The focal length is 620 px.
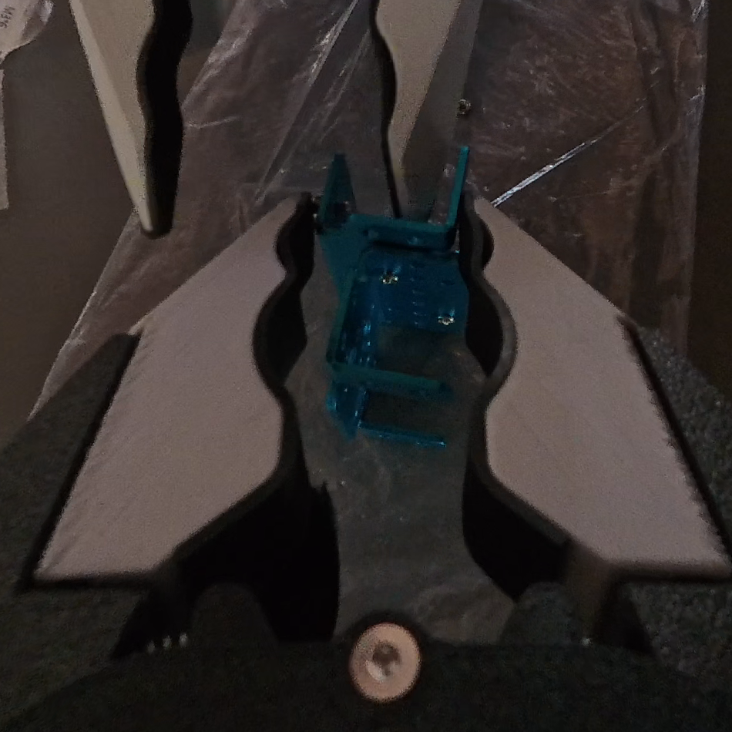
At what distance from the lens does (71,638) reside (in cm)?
6.3

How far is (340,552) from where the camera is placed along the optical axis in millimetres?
170

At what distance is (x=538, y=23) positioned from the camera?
20.9 cm

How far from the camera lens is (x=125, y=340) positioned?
0.09m

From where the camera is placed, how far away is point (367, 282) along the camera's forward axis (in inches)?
5.75

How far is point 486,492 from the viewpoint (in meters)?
0.07

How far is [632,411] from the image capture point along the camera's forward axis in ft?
0.26

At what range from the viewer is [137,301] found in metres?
0.19

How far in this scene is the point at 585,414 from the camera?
0.08m
